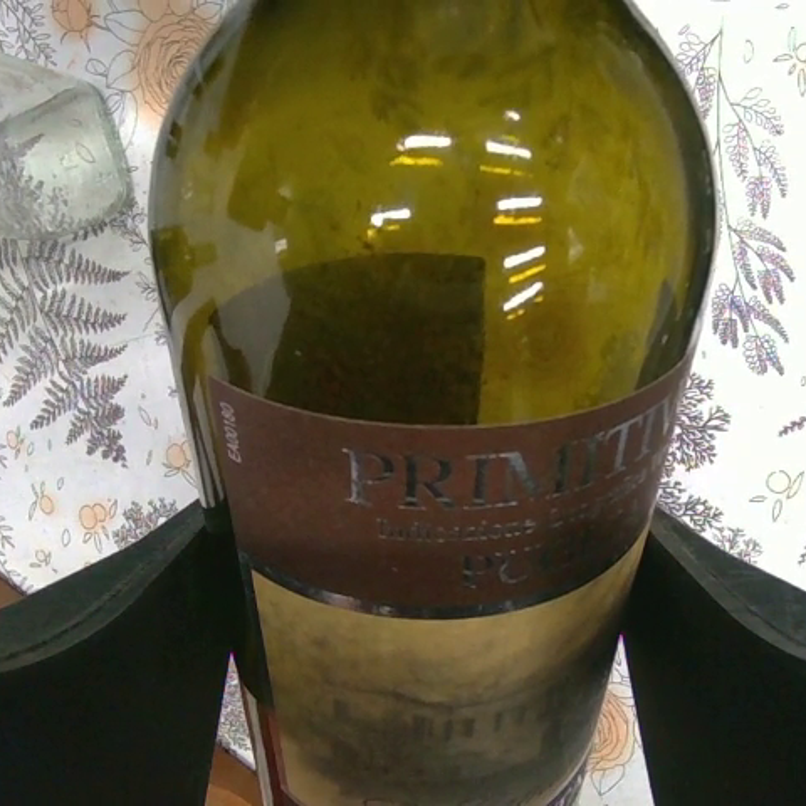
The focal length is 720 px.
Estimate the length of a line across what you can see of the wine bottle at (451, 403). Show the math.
True size: about 5.9 cm
Edges: (185, 403), (675, 403)
Size in pixels = 675 - 185 = 490 px
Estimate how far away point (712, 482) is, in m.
0.240
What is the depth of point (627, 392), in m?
0.079
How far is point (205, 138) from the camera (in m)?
0.075
